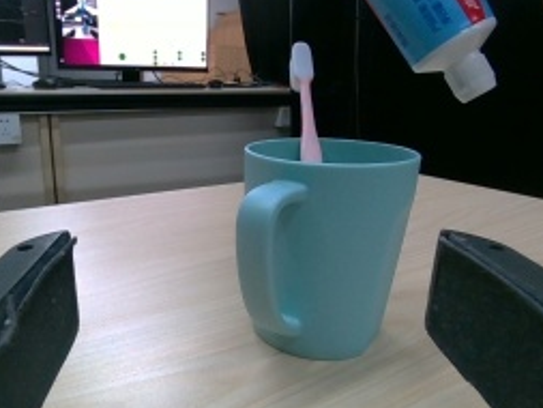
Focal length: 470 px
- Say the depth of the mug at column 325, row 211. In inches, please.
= 7.9
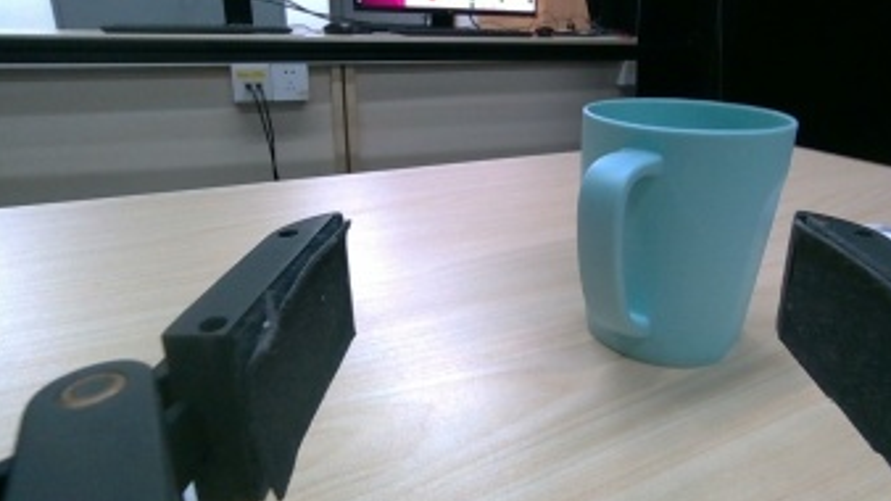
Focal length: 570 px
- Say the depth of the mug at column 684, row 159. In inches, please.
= 8.0
